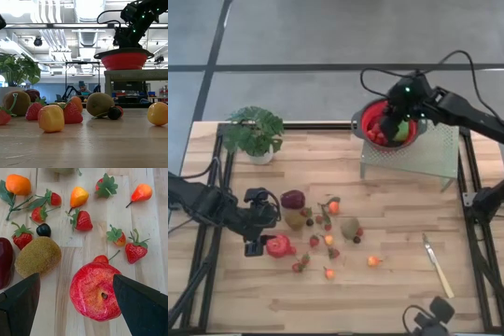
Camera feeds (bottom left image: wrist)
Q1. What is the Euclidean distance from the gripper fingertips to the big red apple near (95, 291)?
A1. 0.084 meters.

